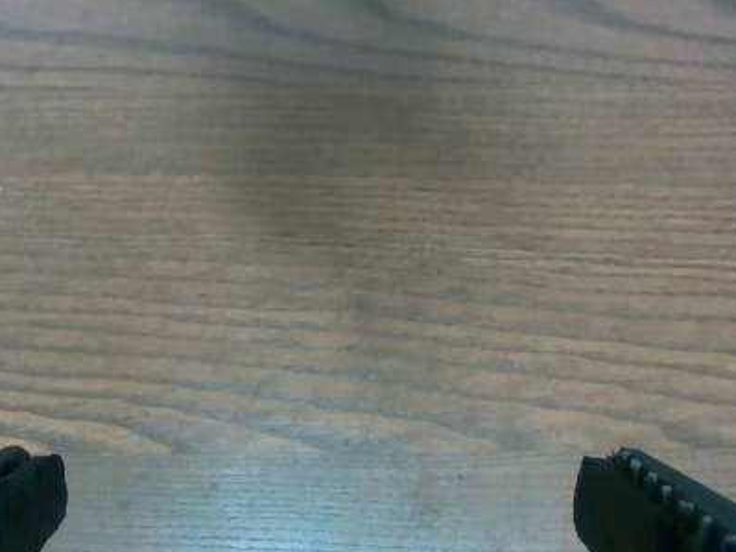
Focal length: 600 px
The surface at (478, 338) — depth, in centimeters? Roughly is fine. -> 31 cm
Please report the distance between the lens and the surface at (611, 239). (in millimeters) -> 319 mm
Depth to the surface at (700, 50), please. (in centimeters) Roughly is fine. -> 34 cm
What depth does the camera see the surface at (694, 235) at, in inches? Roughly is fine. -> 13 in
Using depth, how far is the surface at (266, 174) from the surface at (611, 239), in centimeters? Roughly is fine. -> 18 cm
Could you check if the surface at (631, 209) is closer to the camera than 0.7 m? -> yes
